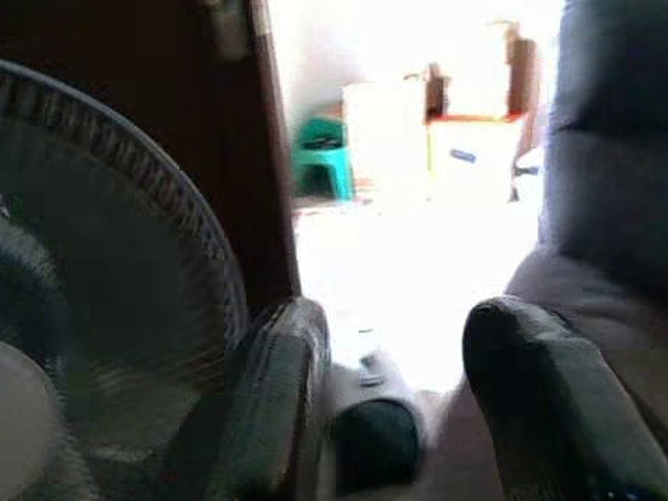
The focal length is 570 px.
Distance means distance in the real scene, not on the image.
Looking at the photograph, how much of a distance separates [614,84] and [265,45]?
1.826 ft

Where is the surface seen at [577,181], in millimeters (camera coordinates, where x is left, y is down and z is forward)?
(-330, -94, 749)

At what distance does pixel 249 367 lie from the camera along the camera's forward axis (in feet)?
0.235

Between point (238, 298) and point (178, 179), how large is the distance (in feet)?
0.264

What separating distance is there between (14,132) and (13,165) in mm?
18

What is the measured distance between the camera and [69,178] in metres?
0.325

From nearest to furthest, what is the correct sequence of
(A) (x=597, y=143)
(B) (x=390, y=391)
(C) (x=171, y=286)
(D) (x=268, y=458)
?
(D) (x=268, y=458)
(C) (x=171, y=286)
(A) (x=597, y=143)
(B) (x=390, y=391)

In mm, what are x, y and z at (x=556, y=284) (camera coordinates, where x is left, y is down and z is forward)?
(-291, 44, 719)

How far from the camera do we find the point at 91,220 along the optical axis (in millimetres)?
336

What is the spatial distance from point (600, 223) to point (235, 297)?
0.568 m

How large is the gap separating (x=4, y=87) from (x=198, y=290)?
5.73 inches

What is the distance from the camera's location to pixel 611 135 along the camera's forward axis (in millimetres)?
744

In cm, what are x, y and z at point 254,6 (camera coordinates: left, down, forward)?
(12.8, -39.8, 94.6)

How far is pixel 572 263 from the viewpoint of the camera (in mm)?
753

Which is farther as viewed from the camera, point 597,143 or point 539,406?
point 597,143

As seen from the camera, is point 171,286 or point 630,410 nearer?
point 630,410

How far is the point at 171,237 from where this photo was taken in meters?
0.348

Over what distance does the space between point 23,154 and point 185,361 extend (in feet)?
0.480

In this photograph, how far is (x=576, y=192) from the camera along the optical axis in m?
0.749

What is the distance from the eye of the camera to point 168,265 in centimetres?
35.2

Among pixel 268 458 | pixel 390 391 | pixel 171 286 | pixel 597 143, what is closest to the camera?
pixel 268 458

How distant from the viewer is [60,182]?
0.324 meters
